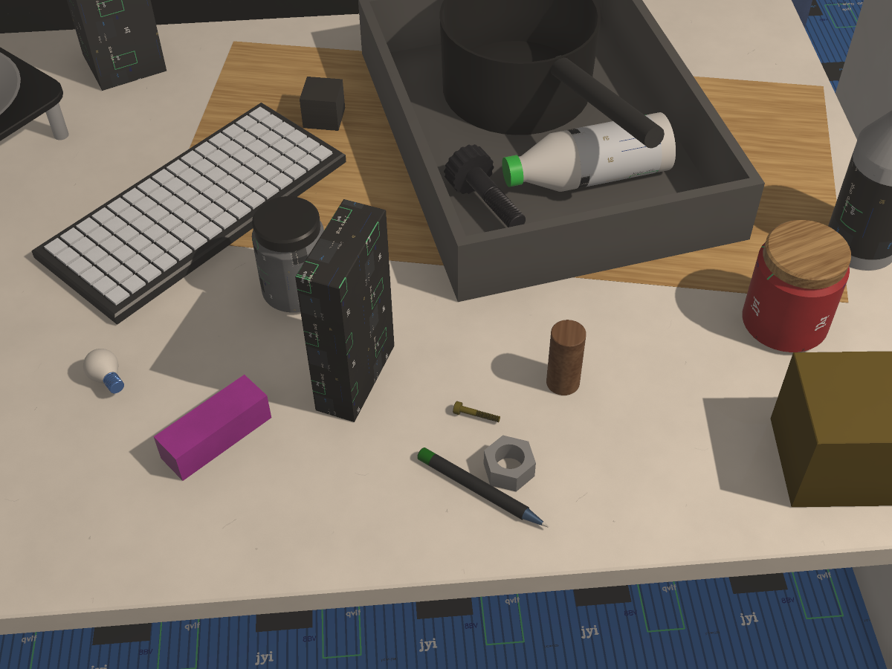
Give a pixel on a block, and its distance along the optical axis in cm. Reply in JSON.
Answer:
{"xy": [212, 427], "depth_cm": 98.2}

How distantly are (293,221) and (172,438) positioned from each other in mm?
220

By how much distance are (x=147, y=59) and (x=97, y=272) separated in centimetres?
32.2

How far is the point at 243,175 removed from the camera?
120.4cm

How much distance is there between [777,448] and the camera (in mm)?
1001

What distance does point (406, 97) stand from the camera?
1192mm

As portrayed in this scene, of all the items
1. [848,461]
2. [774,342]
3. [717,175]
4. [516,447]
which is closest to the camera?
[848,461]

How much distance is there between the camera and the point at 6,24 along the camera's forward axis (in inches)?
63.84

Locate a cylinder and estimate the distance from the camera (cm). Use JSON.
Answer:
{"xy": [566, 357], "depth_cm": 100.0}

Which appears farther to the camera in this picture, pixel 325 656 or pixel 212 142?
pixel 325 656

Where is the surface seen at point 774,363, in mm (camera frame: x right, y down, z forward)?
(296, 26, 1063)

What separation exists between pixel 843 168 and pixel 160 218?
0.703m

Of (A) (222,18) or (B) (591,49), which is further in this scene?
(A) (222,18)

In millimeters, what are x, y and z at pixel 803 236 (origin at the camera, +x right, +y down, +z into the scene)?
(312, -86, 1026)

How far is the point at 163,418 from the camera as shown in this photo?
1.028 m

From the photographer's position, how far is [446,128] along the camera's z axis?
4.168 ft

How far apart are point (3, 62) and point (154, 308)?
336 millimetres

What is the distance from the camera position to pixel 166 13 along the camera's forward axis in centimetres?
162.9

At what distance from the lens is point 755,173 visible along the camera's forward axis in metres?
1.115
